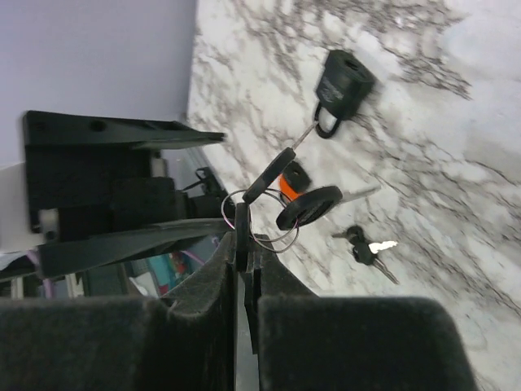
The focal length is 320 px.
With pixel columns counted from the left edge, is the centre column minus the black padlock @ 346,81's column negative or positive? negative
If the marble @ 433,138 were spun around to face directly away from the black padlock @ 346,81, which side of the picture would it be facing, left or right? right
